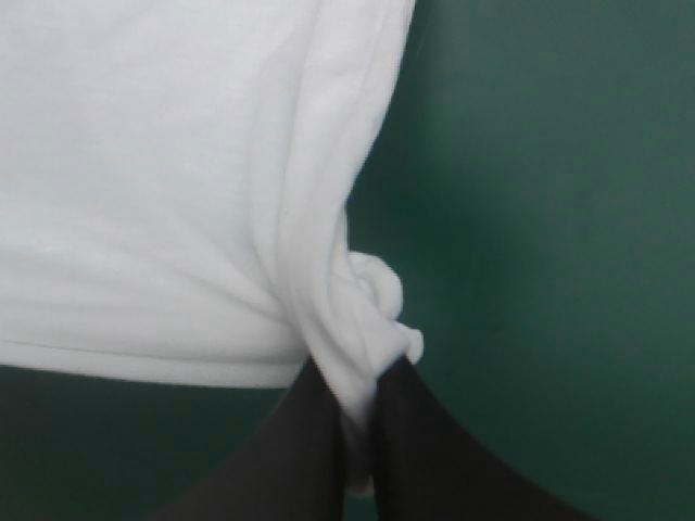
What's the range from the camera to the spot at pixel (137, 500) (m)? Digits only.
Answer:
0.308
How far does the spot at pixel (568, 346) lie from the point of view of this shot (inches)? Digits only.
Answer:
10.1
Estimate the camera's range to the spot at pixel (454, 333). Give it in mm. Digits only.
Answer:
266
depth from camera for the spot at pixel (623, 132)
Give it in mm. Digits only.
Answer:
243
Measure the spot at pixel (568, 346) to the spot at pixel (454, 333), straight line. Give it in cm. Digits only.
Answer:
5.3
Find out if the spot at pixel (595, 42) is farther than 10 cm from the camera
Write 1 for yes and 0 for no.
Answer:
1
